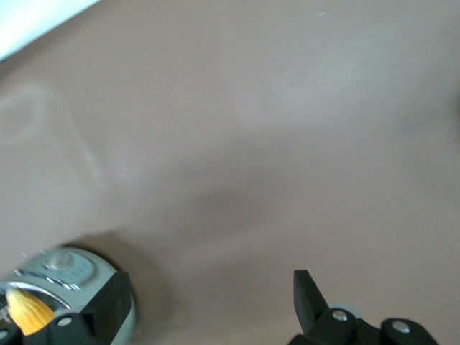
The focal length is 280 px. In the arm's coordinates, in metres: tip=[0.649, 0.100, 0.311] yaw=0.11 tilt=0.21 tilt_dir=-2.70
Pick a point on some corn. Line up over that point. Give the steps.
Corn: pixel (31, 314)
Spot straight below the gripper: (259, 174)
Offset right in the image ≈ -0.353 m
Offset up in the image ≈ -0.209 m
Image right, in the arm's axes = (cos(yaw), sin(yaw)) = (cos(0.11), sin(0.11)) = (0.994, 0.110)
Image up, in the arm's axes = (-sin(yaw), cos(yaw)) = (-0.110, 0.994)
Move = offset right × image right + offset up × image up = -0.353 × (0.994, 0.110) + (-0.209) × (-0.110, 0.994) = (-0.328, -0.247) m
Target = tip + move = (0.649, 0.100) + (-0.328, -0.247) = (0.321, -0.147) m
Distance to move = √((-0.328)² + (-0.247)²) = 0.411 m
Lined up to begin with (within 0.02 m)? 0.411 ≥ 0.02, so no
